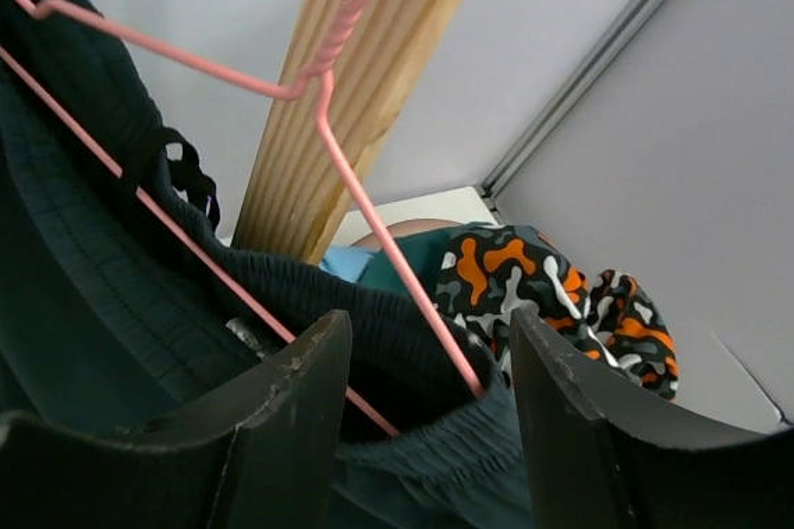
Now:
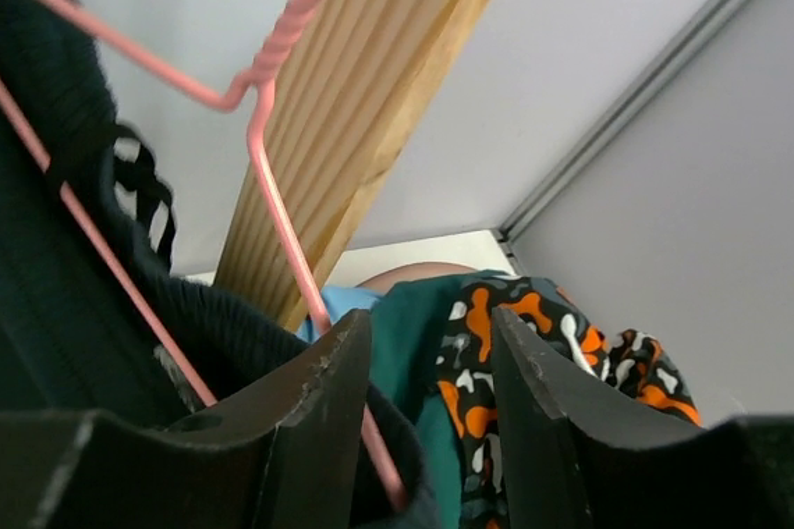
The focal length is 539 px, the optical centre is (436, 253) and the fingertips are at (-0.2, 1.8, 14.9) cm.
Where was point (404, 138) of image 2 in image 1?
[402, 100]
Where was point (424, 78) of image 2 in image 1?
[418, 51]
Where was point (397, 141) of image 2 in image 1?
[397, 103]
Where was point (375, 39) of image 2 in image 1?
[376, 20]
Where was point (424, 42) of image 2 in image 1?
[417, 22]
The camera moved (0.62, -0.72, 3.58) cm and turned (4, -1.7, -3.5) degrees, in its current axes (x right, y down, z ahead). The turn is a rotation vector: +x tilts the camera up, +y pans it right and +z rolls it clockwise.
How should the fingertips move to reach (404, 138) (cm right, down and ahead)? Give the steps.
Same point in image 1: (402, 100)
Lens distortion: small
Without the rotation = (402, 100) rotated by (-4, 1.7, 3.5) degrees = (427, 139)
Parallax in x = 427 - 404 = 23 px
Pixels from centre = 427 - 436 = -9 px
Depth = (focal length × move right - pixels from centre × move ahead) / parallax = (539 × 0.62 - (-9) × 3.58) / 23 = (334.18 - (-32.22)) / 23 = 366.4 / 23 = 15.9 cm
Right of the camera = (x - centre x) × depth / focal length = (404 - 436) × 15.9 / 539 = -0.9 cm
Down from the camera = (y - centre y) × depth / focal length = (138 - 253) × 15.9 / 539 = -3.4 cm
Offset = (right, down, depth) - fingertips = (-0.9, -3.4, 15.9) - (-0.2, 1.8, 14.9) = (-0.7, -5.2, 1.0) cm
Between the fingers? no
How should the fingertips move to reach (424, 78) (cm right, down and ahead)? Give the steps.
Same point in image 1: (418, 51)
Lens distortion: small
Without the rotation = (418, 51) rotated by (-4, 1.7, 3.5) degrees = (445, 93)
Parallax in x = 445 - 424 = 21 px
Pixels from centre = 445 - 436 = 9 px
Depth = (focal length × move right - pixels from centre × move ahead) / parallax = (539 × 0.62 - 9 × 3.58) / 21 = (334.18 - 32.22) / 21 = 301.96 / 21 = 14.4 cm
Right of the camera = (x - centre x) × depth / focal length = (424 - 436) × 14.4 / 539 = -0.3 cm
Down from the camera = (y - centre y) × depth / focal length = (78 - 253) × 14.4 / 539 = -4.7 cm
Offset = (right, down, depth) - fingertips = (-0.3, -4.7, 14.4) - (-0.2, 1.8, 14.9) = (-0.1, -6.5, -0.5) cm
Between the fingers? no
